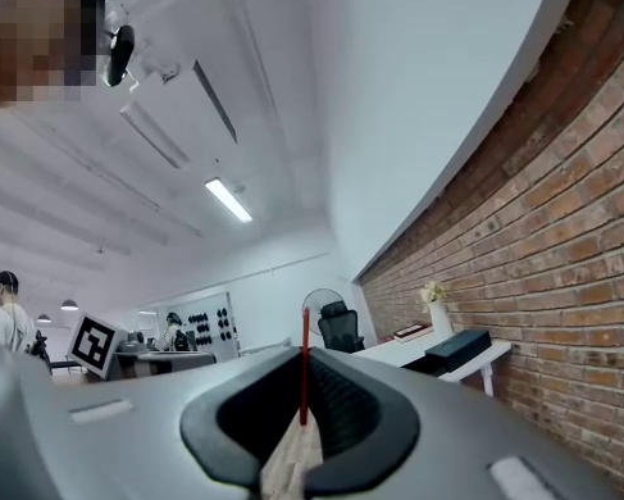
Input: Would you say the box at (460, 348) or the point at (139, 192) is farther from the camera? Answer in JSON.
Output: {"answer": "point at (139, 192)"}
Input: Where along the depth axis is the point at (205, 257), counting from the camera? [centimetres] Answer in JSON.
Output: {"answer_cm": 409.1}
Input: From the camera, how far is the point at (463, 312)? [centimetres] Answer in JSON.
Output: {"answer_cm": 81.1}
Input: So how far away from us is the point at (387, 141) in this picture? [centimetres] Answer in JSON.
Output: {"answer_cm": 86.6}
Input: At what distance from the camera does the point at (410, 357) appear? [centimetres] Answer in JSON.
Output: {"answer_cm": 86.2}
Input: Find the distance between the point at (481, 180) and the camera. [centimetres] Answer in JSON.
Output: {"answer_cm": 54.1}
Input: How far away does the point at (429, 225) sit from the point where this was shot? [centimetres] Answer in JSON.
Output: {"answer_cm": 95.9}
